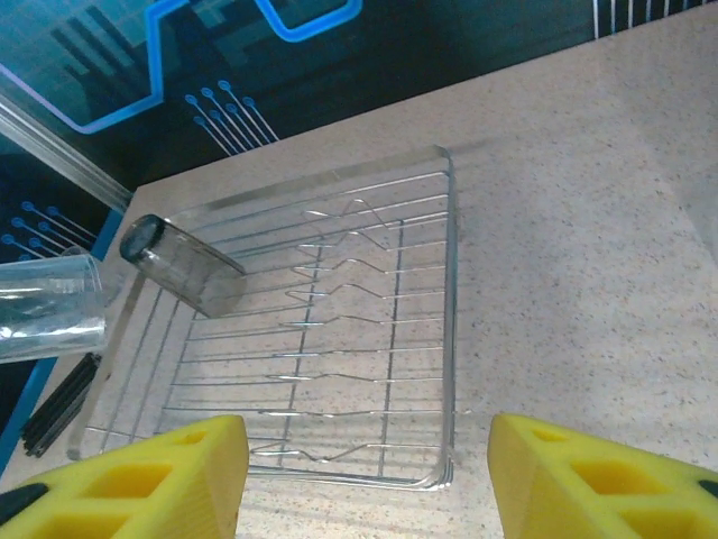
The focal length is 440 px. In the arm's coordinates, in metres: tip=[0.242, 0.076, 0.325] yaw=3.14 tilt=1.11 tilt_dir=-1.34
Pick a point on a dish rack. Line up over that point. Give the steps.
Dish rack: at (332, 354)
Spot straight below the gripper: (547, 533)
Gap right in the image ≈ -0.188 m
Gap up in the image ≈ 0.183 m
Image right, in the arm's axes = (cos(yaw), sin(yaw)) = (cos(3.14), sin(3.14)) = (-1.000, 0.002)
Image up, in the arm's axes = (-sin(yaw), cos(yaw)) = (-0.002, -1.000)
Move = gap right × image right + gap up × image up = -0.188 × (-1.000, 0.002) + 0.183 × (-0.002, -1.000) = (0.188, -0.183) m
New position = tip + move = (0.242, 0.076) + (0.188, -0.183) = (0.430, -0.107) m
Length of the move = √(0.188² + (-0.183)²) = 0.262 m
Lined up to begin with (within 0.02 m)? 0.262 ≥ 0.02, so no
